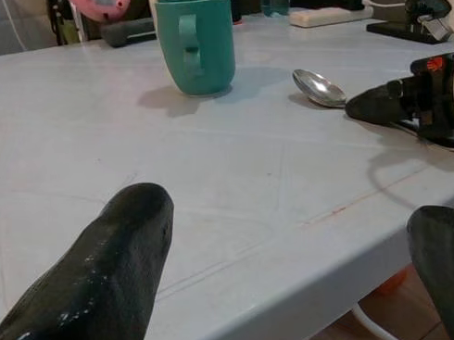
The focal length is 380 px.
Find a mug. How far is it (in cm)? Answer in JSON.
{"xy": [193, 25], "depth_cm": 33.5}
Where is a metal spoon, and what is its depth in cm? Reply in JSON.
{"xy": [321, 90], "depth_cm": 35.4}
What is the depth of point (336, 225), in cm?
21.0
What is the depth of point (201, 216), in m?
0.223
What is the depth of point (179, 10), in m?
0.336
